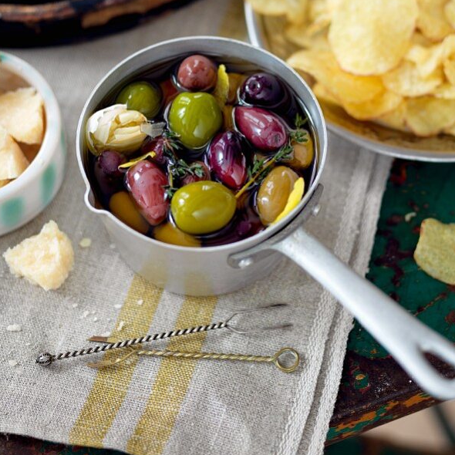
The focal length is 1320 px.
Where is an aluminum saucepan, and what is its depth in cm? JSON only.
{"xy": [274, 237], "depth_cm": 51.0}
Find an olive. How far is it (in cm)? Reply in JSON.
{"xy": [202, 207], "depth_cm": 51.7}
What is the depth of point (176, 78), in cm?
56.2
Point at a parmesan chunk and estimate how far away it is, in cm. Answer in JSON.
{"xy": [43, 257], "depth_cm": 56.1}
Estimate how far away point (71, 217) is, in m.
0.587
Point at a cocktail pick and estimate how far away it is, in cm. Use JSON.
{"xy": [176, 333], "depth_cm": 55.2}
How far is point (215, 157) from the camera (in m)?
0.534
